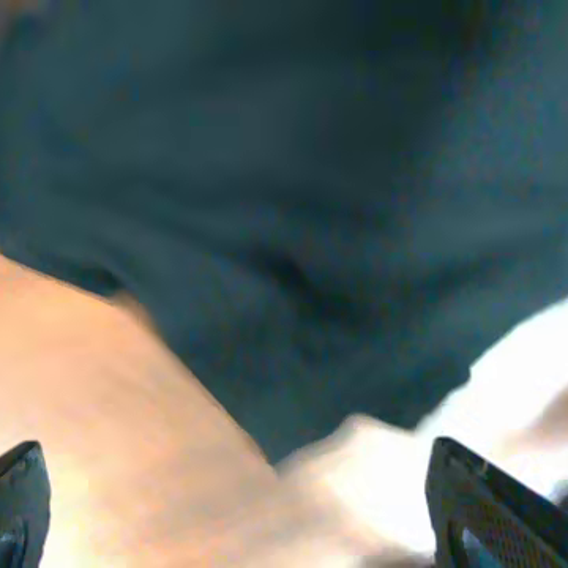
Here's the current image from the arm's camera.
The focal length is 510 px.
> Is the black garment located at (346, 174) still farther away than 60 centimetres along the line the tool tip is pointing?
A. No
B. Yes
A
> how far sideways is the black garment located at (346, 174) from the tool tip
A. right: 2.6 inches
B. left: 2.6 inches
A
